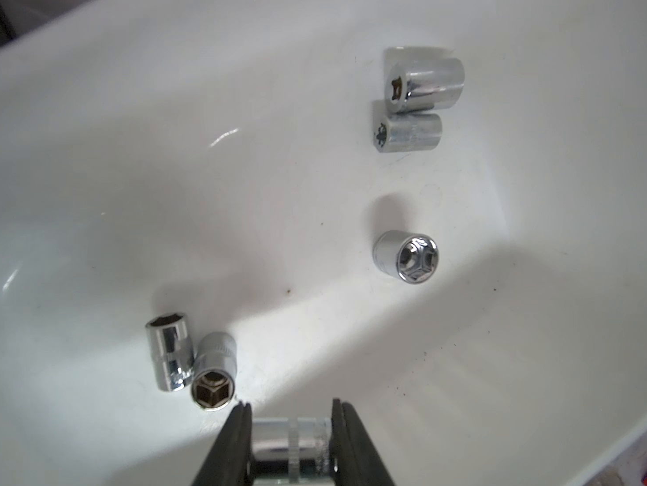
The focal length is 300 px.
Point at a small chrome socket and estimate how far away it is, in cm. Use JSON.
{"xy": [405, 254], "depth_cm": 11.8}
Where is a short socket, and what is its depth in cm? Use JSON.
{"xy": [423, 84], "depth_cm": 11.3}
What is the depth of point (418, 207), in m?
0.137
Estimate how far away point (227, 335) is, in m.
0.127
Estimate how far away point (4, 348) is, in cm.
10.9
